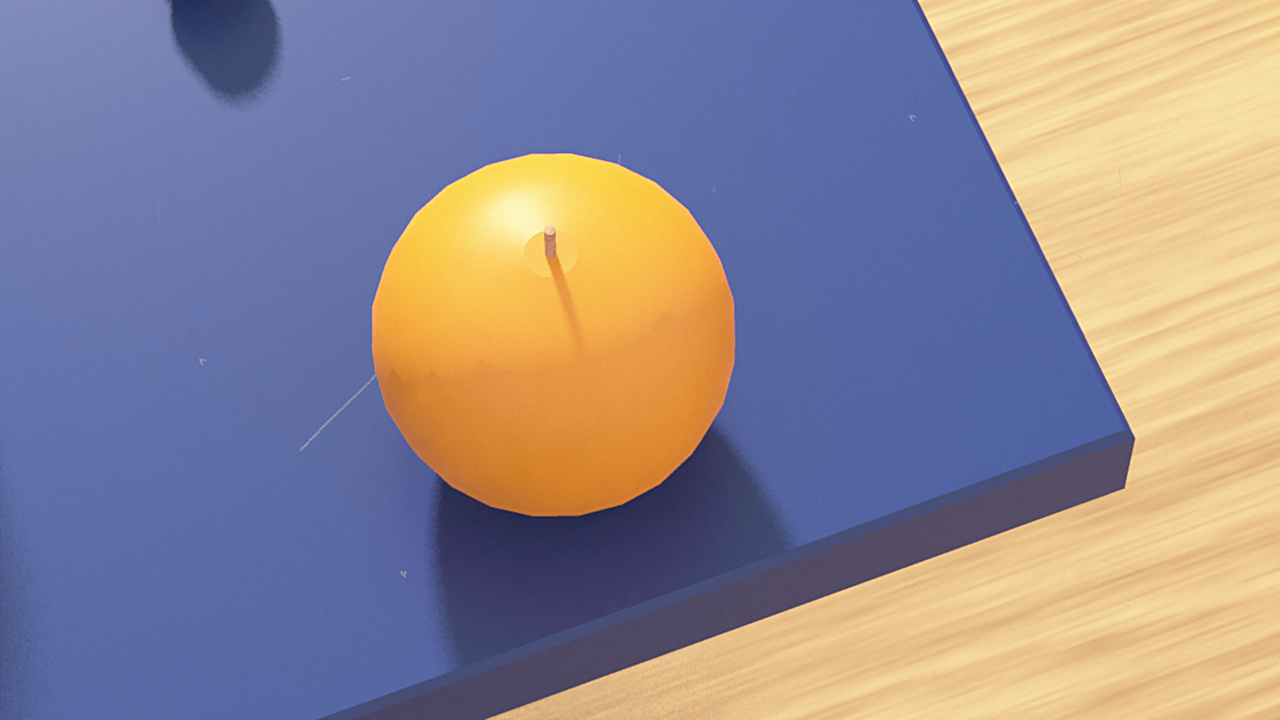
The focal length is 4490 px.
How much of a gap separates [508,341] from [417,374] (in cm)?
2.4

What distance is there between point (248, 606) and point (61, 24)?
6.24 inches

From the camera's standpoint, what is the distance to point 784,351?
1.02 meters

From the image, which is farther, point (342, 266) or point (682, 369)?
point (342, 266)

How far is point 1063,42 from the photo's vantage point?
6.619 ft

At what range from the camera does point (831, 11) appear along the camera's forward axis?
105.8 cm

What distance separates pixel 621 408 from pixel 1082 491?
0.13 m

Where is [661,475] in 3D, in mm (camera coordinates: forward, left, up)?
(967, -5, -25)

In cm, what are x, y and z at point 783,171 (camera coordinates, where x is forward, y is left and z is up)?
(103.8, -3.3, 4.4)

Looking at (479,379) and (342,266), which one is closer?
(479,379)

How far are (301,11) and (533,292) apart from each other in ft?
0.48

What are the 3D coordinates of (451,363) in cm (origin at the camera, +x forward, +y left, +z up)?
(94.5, 4.0, -0.1)

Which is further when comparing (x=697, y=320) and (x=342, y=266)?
(x=342, y=266)

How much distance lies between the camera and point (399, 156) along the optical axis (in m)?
1.04

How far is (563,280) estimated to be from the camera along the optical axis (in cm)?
94.2

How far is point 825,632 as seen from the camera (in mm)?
1883

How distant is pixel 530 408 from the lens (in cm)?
94.1

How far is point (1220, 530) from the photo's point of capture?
75.00 inches

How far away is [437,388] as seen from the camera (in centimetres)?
94.8

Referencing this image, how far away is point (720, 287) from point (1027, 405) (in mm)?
87

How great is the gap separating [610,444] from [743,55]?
0.463 ft
